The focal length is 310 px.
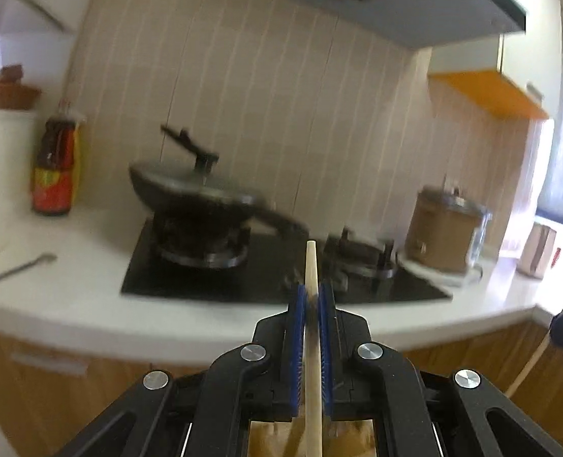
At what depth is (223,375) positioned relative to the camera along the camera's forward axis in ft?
0.213

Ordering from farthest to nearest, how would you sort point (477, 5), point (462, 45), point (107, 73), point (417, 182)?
point (417, 182)
point (462, 45)
point (107, 73)
point (477, 5)

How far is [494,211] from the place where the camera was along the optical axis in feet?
4.016

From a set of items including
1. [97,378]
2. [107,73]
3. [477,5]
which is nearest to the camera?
[97,378]

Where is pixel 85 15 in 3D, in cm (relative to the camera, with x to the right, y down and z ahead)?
(-61.5, -61.9, 63.5)

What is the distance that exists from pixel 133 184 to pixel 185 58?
46.9 cm

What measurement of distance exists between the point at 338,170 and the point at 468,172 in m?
0.681

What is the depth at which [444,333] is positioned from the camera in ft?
1.833

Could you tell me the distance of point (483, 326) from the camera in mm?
611

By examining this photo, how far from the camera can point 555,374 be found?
0.596 meters

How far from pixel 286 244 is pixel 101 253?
1.582ft

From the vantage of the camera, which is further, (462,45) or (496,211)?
(496,211)

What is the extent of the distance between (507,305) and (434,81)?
88.5 cm

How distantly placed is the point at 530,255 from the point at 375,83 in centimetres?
95.4

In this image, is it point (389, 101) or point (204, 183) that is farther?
point (389, 101)

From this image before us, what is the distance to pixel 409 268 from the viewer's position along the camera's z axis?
87.8 cm

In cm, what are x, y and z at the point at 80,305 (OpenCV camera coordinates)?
(-28.9, 11.2, 37.0)

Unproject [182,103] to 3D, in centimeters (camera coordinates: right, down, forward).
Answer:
(-29.6, -35.6, 82.8)

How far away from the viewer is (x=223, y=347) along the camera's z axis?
0.404m

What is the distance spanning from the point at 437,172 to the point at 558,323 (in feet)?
3.980

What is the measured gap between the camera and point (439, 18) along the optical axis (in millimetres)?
688

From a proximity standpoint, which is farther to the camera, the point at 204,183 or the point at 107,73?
the point at 107,73

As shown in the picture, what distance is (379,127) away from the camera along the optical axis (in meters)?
1.033
